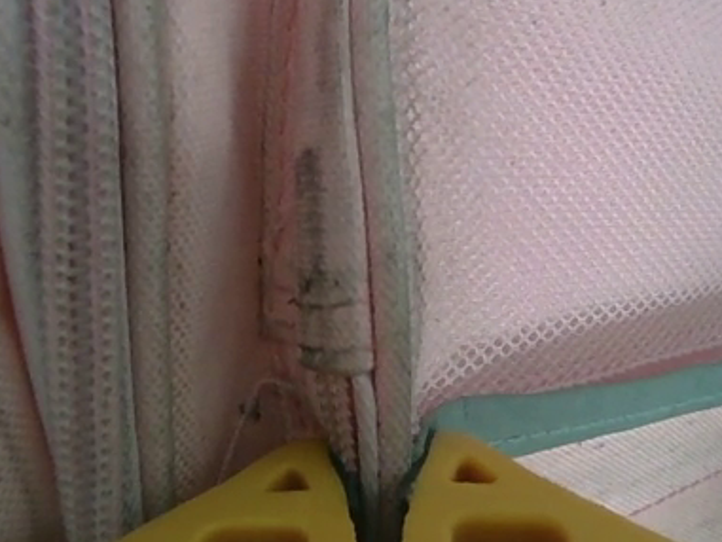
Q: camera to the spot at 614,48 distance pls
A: About 11.0 centimetres.
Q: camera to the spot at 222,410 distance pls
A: About 9.5 centimetres.
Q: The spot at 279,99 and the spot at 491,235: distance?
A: About 3.5 centimetres.
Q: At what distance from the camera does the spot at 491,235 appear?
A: About 10.4 centimetres.
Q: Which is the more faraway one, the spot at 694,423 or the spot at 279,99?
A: The spot at 694,423.
